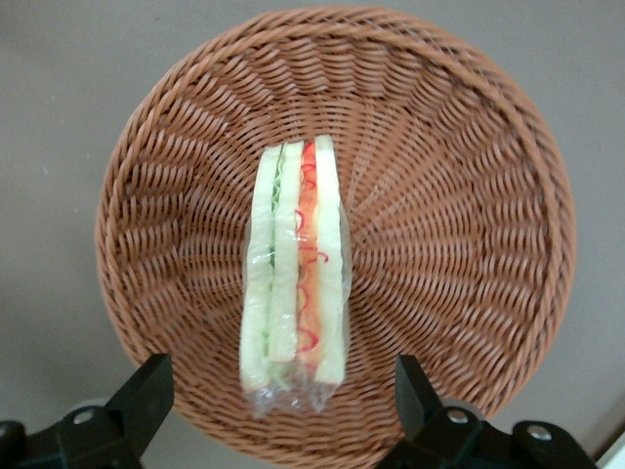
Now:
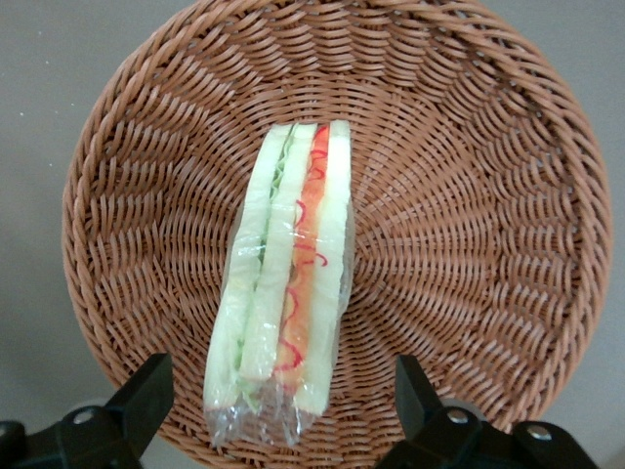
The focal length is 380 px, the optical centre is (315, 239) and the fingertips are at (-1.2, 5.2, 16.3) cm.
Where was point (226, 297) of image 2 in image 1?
[248, 299]
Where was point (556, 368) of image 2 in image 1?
[543, 324]
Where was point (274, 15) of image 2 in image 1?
[253, 55]
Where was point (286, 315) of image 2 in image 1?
[300, 306]
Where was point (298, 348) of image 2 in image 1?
[313, 332]
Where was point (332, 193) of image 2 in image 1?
[324, 199]
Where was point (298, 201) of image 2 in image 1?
[296, 210]
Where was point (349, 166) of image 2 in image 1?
[335, 174]
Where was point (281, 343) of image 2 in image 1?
[299, 330]
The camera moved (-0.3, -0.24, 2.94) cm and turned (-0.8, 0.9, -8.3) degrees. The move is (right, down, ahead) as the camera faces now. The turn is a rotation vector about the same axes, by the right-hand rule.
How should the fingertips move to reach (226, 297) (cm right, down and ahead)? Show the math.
In image 1: (248, 299)
Lens distortion: small
Corrected for the turn = (248, 299) rotated by (0.8, -0.9, 8.3) degrees = (234, 283)
Shift in y = 283 − 297 = -14 px
Pixels from centre = 283 − 239 = 44 px
Depth = (focal length × move down − pixels from centre × move ahead) / shift = (380 × (-0.24) − 44 × 2.94) / (-14) = (-91.2 − 129.36) / (-14) = -220.56 / (-14) = 15.8 cm
Right of the camera = (x − centre x) × depth / focal length = (226 − 315) × 15.8 / 380 = -3.7 cm
Down from the camera = (y − centre y) × depth / focal length = (297 − 239) × 15.8 / 380 = 2.4 cm
Offset = (right, down, depth) − fingertips = (-3.7, 2.4, 15.8) − (-1.2, 5.2, 16.3) = (-2.5, -2.8, -0.5) cm
Is that point where the fingertips would close? no
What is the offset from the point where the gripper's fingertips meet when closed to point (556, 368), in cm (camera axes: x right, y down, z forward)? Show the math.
In image 1: (543, 324)
Lens distortion: small
Corrected for the turn = (543, 324) rotated by (0.8, -0.9, 8.3) degrees = (520, 349)
Shift in x = 520 − 556 = -36 px
Pixels from centre = 520 − 315 = 205 px
Depth = (focal length × move right − pixels from centre × move ahead) / shift = (380 × (-0.3) − 205 × 2.94) / (-36) = (-114 − 602.7) / (-36) = -716.7 / (-36) = 19.9 cm
Right of the camera = (x − centre x) × depth / focal length = (556 − 315) × 19.9 / 380 = 12.6 cm
Down from the camera = (y − centre y) × depth / focal length = (368 − 239) × 19.9 / 380 = 6.8 cm
Offset = (right, down, depth) − fingertips = (12.6, 6.8, 19.9) − (-1.2, 5.2, 16.3) = (13.8, 1.6, 3.6) cm
Is that point where the fingertips would close? no
